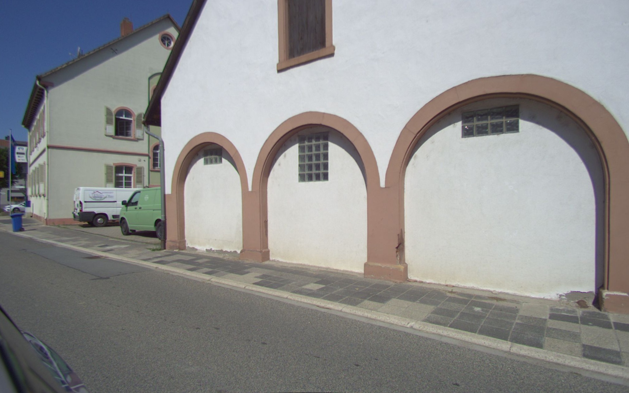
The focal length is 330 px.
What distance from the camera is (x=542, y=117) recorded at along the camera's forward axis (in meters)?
4.73

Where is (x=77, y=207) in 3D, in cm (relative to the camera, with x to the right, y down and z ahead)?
(-1289, 68, 1816)

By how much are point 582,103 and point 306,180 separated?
188 inches

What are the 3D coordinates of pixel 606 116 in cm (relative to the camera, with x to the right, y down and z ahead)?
(378, -98, 415)

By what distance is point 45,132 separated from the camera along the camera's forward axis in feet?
65.5

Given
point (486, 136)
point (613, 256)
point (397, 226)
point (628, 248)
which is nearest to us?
point (628, 248)

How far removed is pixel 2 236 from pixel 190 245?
479 inches

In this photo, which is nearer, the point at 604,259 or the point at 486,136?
the point at 604,259

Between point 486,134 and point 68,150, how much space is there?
22.7 meters

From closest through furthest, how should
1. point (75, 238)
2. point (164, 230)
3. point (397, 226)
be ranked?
point (397, 226)
point (164, 230)
point (75, 238)

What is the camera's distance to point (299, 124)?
6.98 meters

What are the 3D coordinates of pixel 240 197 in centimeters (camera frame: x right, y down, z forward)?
(-176, 6, 833)

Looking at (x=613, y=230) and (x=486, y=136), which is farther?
(x=486, y=136)

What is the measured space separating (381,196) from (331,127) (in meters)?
1.84

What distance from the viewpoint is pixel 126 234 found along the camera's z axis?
537 inches

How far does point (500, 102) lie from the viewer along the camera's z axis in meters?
5.06

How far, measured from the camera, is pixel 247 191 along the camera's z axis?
7.87 metres

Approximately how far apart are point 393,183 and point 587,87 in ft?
9.45

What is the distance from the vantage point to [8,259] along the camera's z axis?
866cm

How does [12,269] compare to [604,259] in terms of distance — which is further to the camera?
[12,269]

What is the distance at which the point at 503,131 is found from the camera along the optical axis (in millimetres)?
5052

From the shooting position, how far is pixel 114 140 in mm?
21364

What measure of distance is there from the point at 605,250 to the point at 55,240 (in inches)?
661
